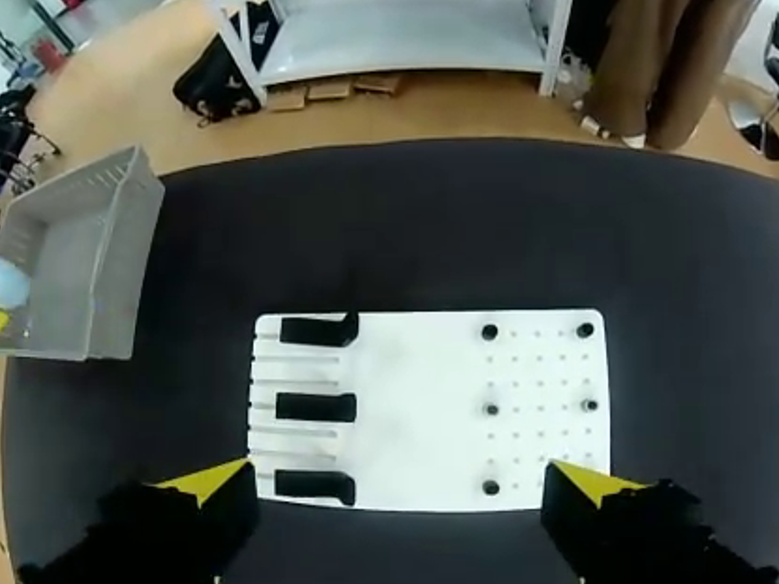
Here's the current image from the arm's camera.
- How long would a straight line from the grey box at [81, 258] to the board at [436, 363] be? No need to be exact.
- approx 0.49 m
